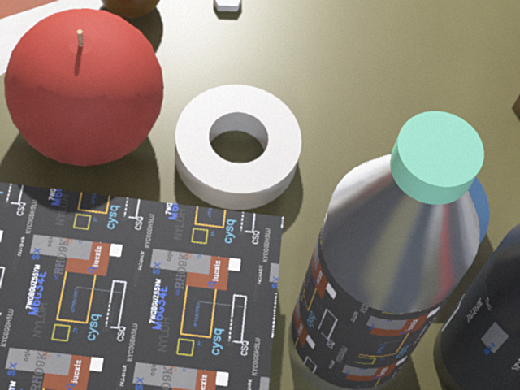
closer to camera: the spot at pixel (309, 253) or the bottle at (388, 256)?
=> The bottle at (388, 256)
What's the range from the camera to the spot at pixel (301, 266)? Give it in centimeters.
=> 53.9 cm
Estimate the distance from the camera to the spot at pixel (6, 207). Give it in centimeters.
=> 50.3 cm
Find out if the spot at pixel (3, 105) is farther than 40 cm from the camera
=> Yes
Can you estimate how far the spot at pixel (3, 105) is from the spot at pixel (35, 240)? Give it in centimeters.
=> 10.6 cm
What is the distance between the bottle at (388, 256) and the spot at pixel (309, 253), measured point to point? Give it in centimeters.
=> 16.2 cm
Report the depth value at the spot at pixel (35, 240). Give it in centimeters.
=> 49.6 cm
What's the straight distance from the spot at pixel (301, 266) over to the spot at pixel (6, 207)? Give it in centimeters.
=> 15.2 cm
